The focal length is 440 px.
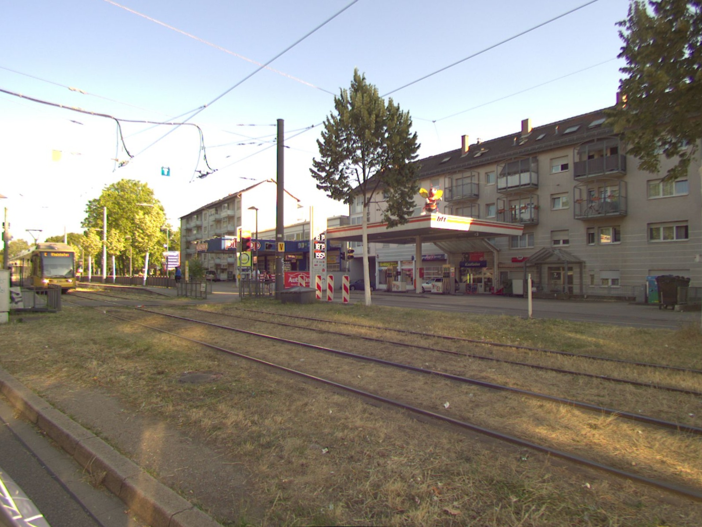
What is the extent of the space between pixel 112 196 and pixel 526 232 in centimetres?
6237

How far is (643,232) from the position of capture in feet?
101

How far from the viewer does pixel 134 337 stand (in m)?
9.27

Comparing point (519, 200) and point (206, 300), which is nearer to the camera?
point (206, 300)

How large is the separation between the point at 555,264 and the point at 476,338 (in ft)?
97.0

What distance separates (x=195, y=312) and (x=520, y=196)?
30262mm

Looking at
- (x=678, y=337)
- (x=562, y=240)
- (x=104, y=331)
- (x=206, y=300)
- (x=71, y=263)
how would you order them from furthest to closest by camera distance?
(x=562, y=240) > (x=71, y=263) > (x=206, y=300) > (x=104, y=331) > (x=678, y=337)

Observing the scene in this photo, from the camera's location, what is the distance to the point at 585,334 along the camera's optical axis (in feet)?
31.0

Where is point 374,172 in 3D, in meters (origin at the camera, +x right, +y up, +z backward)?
(0.79, 2.92, -14.45)

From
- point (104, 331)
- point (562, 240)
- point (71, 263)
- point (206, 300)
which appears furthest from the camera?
point (562, 240)

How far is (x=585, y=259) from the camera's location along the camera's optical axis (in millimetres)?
33871

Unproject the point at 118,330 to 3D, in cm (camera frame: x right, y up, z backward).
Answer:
(-573, -159, -1070)

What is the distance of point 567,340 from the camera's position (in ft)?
29.5

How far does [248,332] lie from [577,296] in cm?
2838

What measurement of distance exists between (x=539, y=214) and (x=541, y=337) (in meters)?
30.4

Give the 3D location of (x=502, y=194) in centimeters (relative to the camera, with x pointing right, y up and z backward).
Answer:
(1359, 598, -3948)

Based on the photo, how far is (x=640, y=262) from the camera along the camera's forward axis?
3100cm

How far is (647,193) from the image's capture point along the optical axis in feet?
101

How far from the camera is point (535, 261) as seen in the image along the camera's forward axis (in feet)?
118

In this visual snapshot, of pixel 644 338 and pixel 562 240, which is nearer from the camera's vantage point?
pixel 644 338

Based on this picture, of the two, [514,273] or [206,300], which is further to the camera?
[514,273]

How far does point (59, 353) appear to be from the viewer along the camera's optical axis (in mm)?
7501

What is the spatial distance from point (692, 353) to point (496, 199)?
34.1 metres
